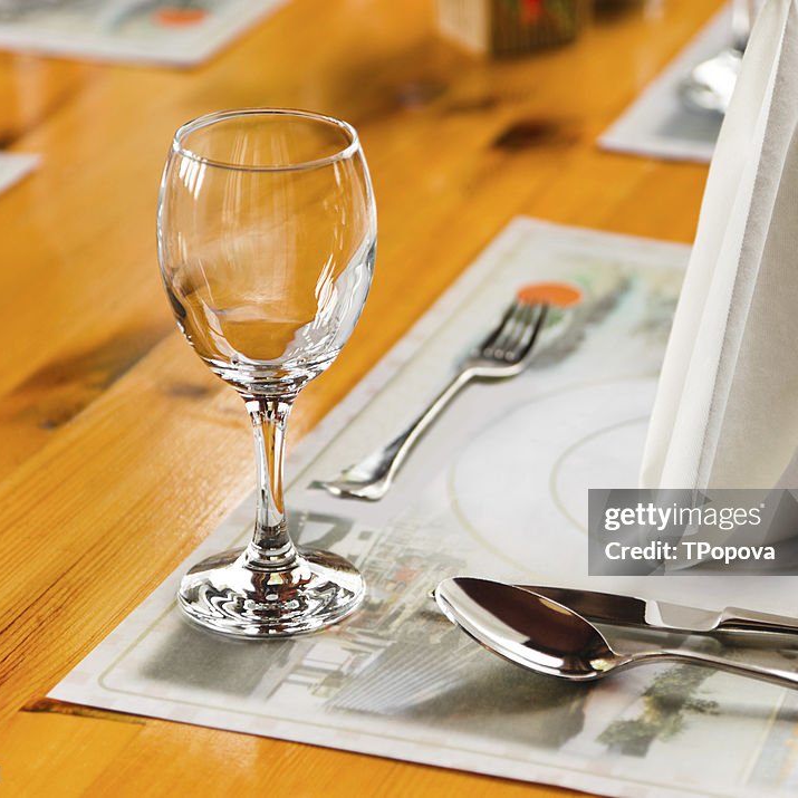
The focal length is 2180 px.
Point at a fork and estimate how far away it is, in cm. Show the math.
Pixel: (473, 367)
Edges: (336, 496), (546, 306)
Span in the image = √((546 − 336)² + (496 − 306)²) = 283 px
True span ≈ 11.0 cm
Depth = focal length × true span ÷ span in the image = 2180 × 11.0 ÷ 283 = 84.7 cm
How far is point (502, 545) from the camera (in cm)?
73.4
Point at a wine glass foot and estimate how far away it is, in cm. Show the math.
Pixel: (270, 594)
Edges: (179, 598), (364, 592)
Span in the image = √((364 − 179)² + (598 − 592)²) = 185 px
True span ≈ 6.0 cm
Depth = focal length × true span ÷ span in the image = 2180 × 6.0 ÷ 185 = 70.7 cm
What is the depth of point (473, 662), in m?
0.67
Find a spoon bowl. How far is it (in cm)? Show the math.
Pixel: (526, 628)
Edges: (436, 588), (615, 665)
Span in the image = √((615 − 436)² + (665 − 588)²) = 195 px
True span ≈ 6.0 cm
Depth = focal length × true span ÷ span in the image = 2180 × 6.0 ÷ 195 = 67.1 cm
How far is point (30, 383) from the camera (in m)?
0.86
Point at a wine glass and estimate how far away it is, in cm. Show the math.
Pixel: (268, 328)
Edges: (263, 108), (272, 635)
Span in the image = √((272 − 263)² + (635 − 108)²) = 527 px
True span ≈ 16.2 cm
Depth = focal length × true span ÷ span in the image = 2180 × 16.2 ÷ 527 = 67.0 cm
